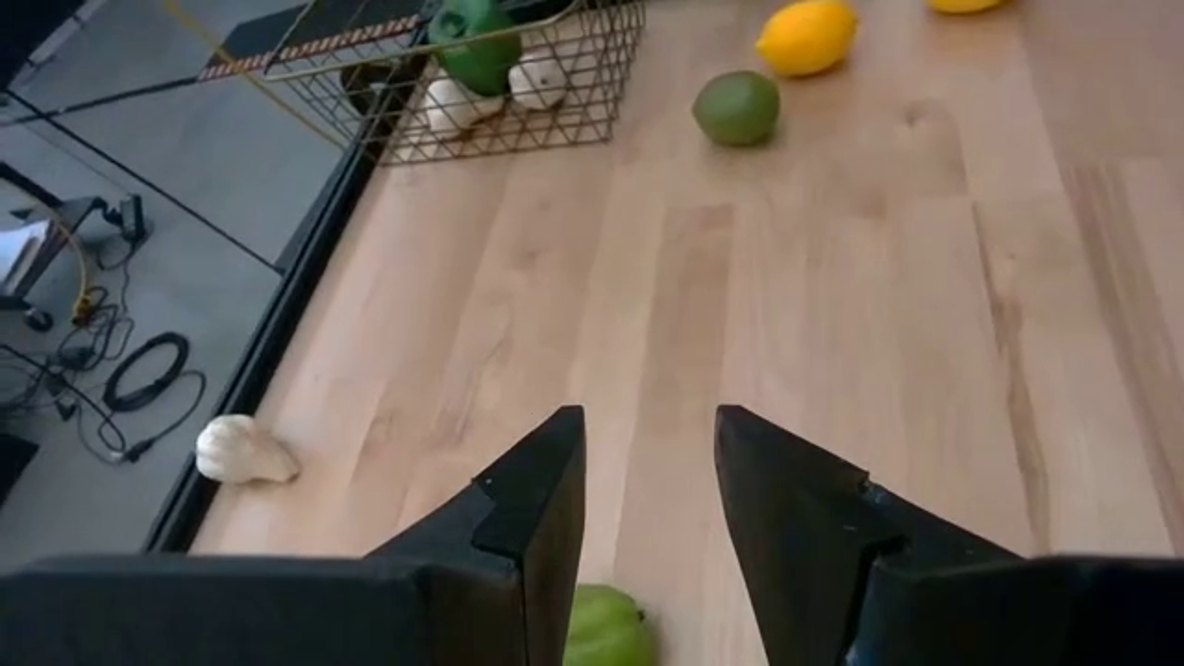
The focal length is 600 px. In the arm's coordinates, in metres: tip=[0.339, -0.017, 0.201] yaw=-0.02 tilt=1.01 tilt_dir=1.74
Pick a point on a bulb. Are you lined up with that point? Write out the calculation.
Bulb: pixel (245, 456)
Where the gripper would land if lowered vertically: (753, 641)
Error right in the picture ~ -0.306 m
Error up in the picture ~ 0.121 m
Picture right, in the arm's axes = (cos(yaw), sin(yaw)) = (cos(-0.02), sin(-0.02)) = (1.000, -0.020)
Picture up, in the arm's axes = (-sin(yaw), cos(yaw)) = (0.020, 1.000)
Move = error right * picture right + error up * picture up = -0.306 * (1.000, -0.020) + 0.121 * (0.020, 1.000) = (-0.304, 0.127) m
Goal = tip + move = (0.339, -0.017) + (-0.304, 0.127) = (0.035, 0.110) m
Length of the move = sqrt((-0.304)**2 + 0.127**2) = 0.329 m
Lined up (within 0.02 m)? 0.329 >= 0.02, so no
